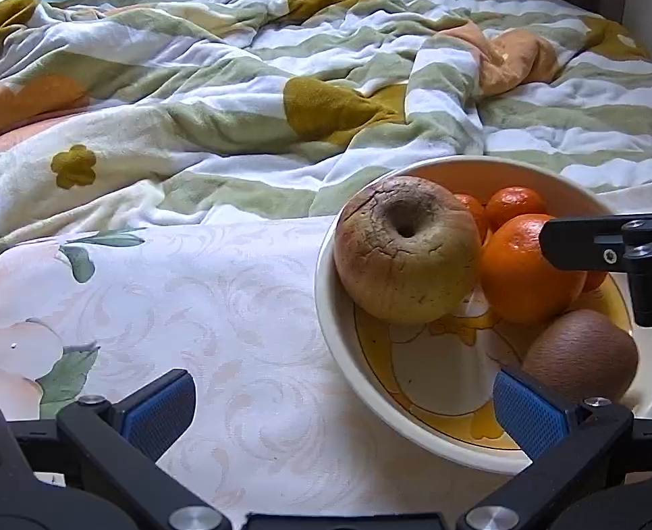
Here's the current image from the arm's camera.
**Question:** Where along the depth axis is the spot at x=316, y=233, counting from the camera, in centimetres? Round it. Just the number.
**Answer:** 32

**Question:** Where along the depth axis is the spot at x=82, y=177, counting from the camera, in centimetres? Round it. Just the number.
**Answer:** 60

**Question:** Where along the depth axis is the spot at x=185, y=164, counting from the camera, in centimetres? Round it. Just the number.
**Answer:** 63

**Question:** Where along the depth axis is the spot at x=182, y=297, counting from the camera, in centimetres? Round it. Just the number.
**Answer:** 28

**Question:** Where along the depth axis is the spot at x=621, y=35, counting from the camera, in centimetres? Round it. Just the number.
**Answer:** 90

